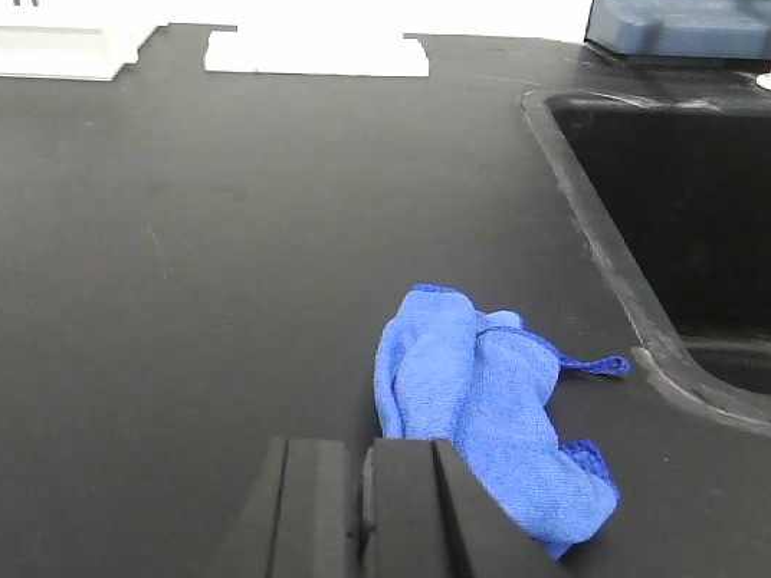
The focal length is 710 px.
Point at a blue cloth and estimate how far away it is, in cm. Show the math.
Position in the image: (489, 411)
Opposite edges: (376, 368), (607, 465)
Span in pixels = sqrt((607 - 376)^2 + (465 - 368)^2) = 251 px
Actual span: about 10.3 cm
Distance from the camera = focal length * actual span / span in pixels = 710 * 10.3 / 251 = 29.1 cm
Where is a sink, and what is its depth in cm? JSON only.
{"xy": [705, 209], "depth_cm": 73.2}
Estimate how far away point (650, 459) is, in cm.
31.2
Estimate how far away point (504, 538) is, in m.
0.087
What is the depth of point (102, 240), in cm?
43.8
